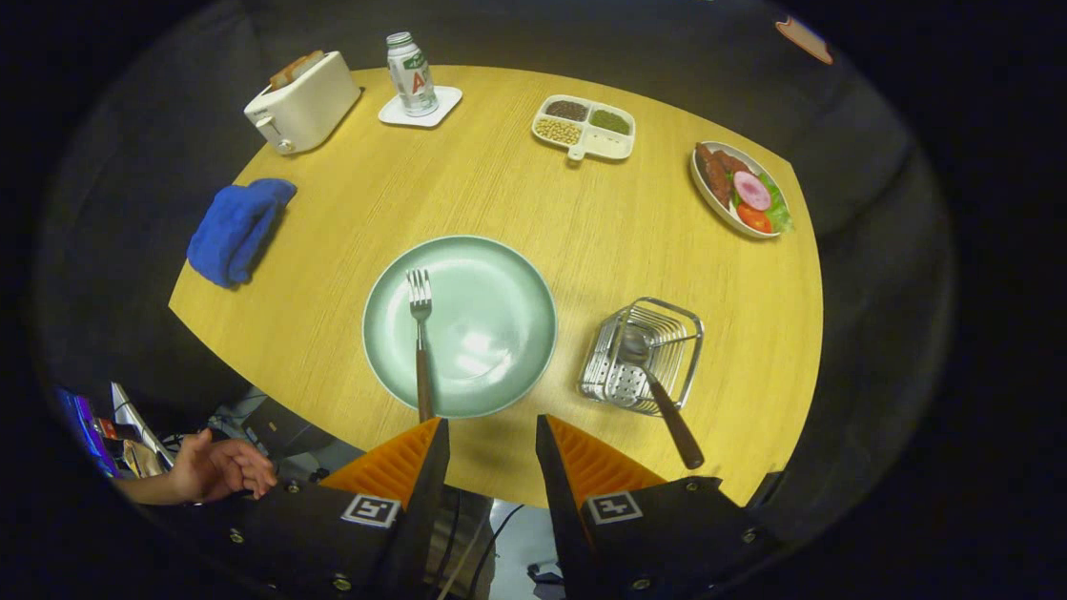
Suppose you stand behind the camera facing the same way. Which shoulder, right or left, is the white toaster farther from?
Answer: right
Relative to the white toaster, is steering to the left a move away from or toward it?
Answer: toward
